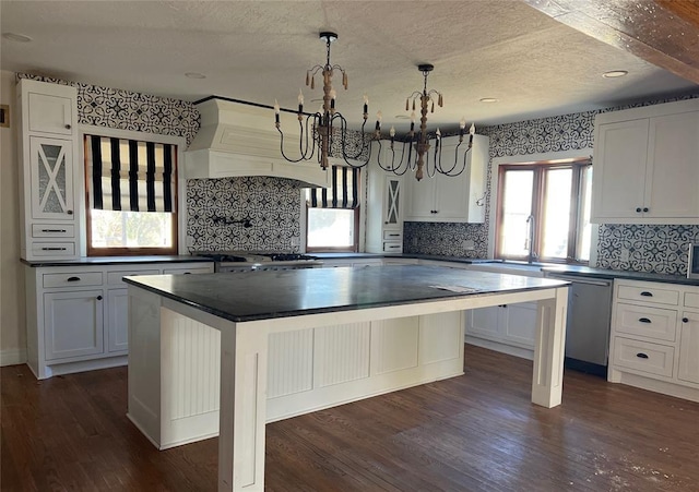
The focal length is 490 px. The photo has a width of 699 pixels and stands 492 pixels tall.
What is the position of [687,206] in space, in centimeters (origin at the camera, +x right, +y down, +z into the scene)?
(269, -31, 389)

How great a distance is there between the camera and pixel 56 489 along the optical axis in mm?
2264

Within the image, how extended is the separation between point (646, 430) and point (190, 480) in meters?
2.77

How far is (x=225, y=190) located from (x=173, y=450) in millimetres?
3027

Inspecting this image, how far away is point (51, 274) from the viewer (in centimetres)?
378

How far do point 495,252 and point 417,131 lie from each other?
172cm

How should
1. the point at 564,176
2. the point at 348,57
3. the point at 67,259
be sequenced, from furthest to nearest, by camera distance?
the point at 564,176
the point at 67,259
the point at 348,57

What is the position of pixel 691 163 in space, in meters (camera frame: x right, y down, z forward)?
(2.70, -0.65, 3.86)

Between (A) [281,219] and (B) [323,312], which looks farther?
(A) [281,219]

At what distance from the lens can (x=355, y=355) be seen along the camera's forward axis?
3.46 metres

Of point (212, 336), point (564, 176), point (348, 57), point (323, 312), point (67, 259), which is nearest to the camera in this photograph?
point (323, 312)

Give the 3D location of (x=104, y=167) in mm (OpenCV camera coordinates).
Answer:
(-2237, -718, 4469)

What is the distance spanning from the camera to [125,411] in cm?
318

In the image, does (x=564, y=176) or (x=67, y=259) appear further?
(x=564, y=176)

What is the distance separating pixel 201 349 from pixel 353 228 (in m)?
3.85

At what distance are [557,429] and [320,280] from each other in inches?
69.8

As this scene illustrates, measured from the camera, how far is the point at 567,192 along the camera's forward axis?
203 inches

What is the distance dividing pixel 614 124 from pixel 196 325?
385 centimetres

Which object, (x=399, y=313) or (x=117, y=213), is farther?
(x=117, y=213)

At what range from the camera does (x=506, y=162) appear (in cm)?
557

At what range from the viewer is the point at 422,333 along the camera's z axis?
3855 mm

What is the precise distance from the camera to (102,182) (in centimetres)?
446

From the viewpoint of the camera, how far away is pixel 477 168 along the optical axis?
5648mm
